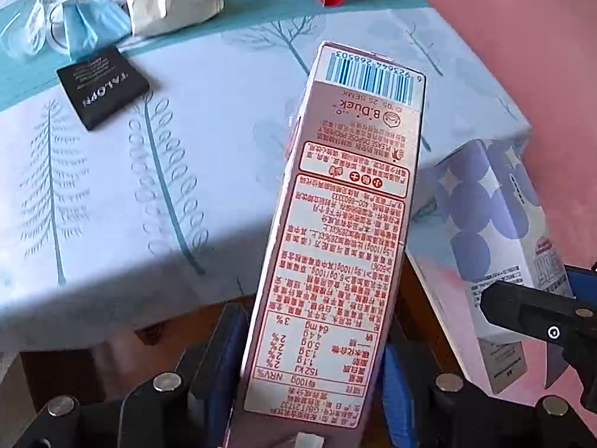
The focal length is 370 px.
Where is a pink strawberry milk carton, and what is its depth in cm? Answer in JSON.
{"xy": [338, 248], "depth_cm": 9.8}
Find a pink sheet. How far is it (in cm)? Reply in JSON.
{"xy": [570, 70], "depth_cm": 57.6}
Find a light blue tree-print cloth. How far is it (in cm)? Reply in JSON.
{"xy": [66, 206], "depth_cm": 21.3}
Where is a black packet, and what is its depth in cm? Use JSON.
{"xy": [102, 94], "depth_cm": 24.2}
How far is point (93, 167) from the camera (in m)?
0.227
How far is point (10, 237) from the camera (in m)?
0.200
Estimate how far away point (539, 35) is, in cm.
60.9
